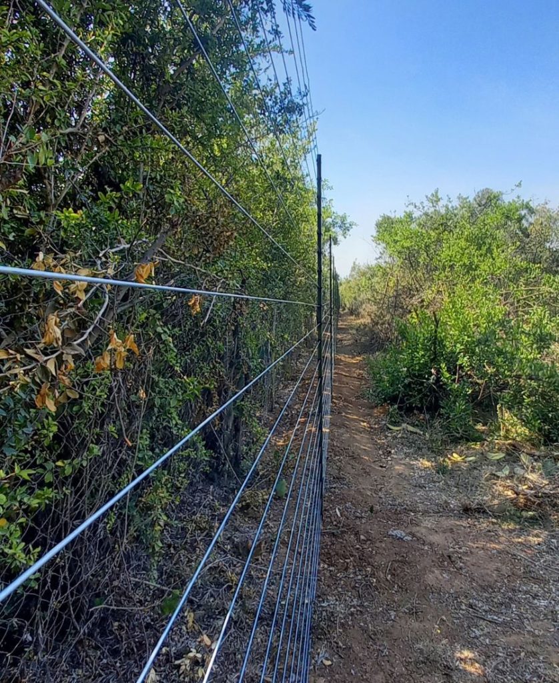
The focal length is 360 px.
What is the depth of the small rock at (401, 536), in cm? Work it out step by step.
Endpoints: (388, 531), (412, 538)
Physical size: about 17.8 cm
Size in pixels = sqrt((412 - 388)^2 + (538 - 531)^2) = 25 px
Depth = focal length * physical size / size in pixels = 360 * 17.8 / 25 = 256.3 cm
